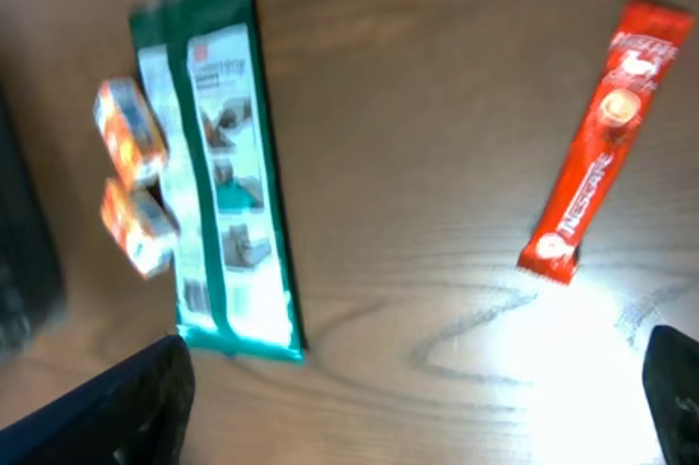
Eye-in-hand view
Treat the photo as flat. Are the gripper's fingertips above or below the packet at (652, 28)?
In the photo, the gripper's fingertips are below the packet at (652, 28).
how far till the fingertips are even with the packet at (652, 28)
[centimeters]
Around 19.0 cm forward.
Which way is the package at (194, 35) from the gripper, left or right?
Left, as far as I can tell.
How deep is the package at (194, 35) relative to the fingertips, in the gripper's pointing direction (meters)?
Roughly 0.319 m.
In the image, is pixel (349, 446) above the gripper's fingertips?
No.
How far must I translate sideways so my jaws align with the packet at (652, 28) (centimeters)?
It comes to 12.3 cm to the right.
